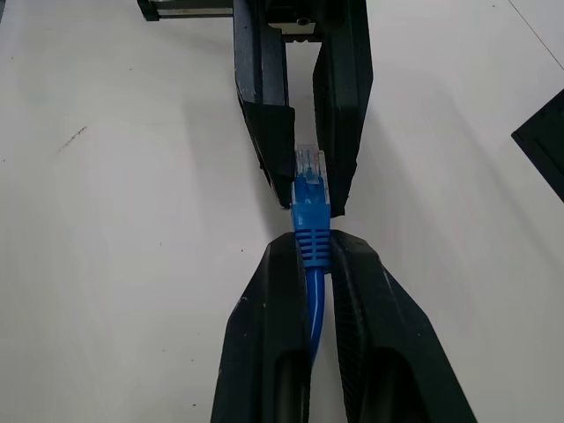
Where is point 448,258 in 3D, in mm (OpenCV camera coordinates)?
(88, 24, 177)

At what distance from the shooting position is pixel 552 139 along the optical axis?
20.1 cm

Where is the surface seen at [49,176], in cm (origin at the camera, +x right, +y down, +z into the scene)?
(-10.6, -1.6, 16.0)

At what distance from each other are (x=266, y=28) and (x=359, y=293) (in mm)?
82

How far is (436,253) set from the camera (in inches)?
6.96

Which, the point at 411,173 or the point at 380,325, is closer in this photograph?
the point at 380,325

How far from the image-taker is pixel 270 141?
10.1 centimetres

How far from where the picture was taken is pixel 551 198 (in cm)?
21.3

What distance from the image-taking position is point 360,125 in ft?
0.343

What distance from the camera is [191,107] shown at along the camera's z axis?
190 millimetres

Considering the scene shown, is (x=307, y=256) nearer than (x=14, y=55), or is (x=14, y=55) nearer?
(x=307, y=256)

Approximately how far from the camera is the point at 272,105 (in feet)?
0.330

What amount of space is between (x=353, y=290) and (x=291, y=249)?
0.77 inches

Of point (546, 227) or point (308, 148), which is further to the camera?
point (546, 227)

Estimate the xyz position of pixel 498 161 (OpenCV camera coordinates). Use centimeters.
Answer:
(14.1, -3.2, 21.9)

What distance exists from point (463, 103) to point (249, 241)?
0.183m

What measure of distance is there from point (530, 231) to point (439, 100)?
0.329 ft

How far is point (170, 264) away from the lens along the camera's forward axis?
5.85 inches

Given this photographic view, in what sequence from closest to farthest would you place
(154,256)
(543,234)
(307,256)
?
1. (307,256)
2. (154,256)
3. (543,234)

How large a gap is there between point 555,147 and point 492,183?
0.039 metres

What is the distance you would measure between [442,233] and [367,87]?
111mm

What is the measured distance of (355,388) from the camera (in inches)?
2.58

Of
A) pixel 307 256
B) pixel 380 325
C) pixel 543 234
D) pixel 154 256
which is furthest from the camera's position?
pixel 543 234
